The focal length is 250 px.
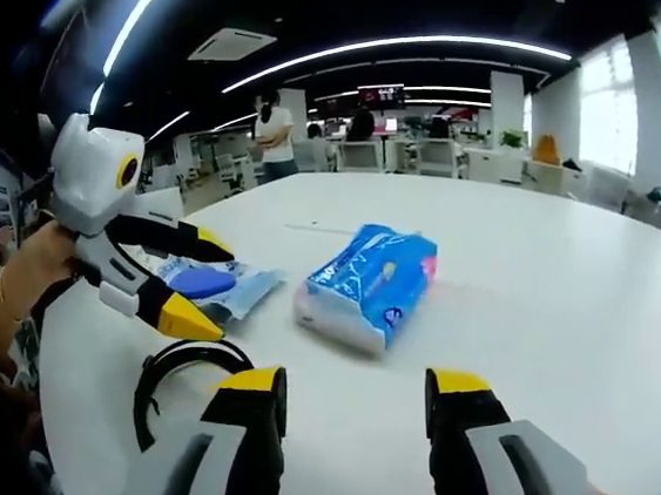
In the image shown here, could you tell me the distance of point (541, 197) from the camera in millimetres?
593

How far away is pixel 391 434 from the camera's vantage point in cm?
12.3

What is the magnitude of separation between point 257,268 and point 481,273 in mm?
306

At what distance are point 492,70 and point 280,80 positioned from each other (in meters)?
4.39

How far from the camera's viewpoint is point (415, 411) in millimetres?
136

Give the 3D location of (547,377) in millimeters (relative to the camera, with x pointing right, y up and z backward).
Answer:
(175, -105, -122)

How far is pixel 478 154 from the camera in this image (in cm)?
227.8

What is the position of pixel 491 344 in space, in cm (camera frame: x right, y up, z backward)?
(14.0, -8.5, -17.3)

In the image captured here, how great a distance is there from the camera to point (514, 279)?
0.25 m

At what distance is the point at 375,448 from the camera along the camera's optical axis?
0.379ft

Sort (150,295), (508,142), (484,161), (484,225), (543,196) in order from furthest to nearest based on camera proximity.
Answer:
(508,142)
(484,161)
(543,196)
(484,225)
(150,295)

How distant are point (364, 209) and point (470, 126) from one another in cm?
519.7

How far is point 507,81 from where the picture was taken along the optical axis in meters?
3.08

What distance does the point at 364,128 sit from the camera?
2.46 m

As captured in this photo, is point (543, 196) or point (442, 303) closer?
point (442, 303)

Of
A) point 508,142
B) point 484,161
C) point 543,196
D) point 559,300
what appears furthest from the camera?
point 508,142

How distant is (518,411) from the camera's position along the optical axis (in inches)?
4.29

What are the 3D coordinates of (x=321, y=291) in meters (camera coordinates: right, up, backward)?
(-0.008, -0.035, -0.197)

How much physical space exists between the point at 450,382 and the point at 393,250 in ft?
0.49

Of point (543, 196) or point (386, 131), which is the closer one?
point (543, 196)

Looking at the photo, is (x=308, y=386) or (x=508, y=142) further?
(x=508, y=142)

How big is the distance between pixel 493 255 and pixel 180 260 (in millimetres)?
489

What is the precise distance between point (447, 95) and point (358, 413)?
5.71 metres
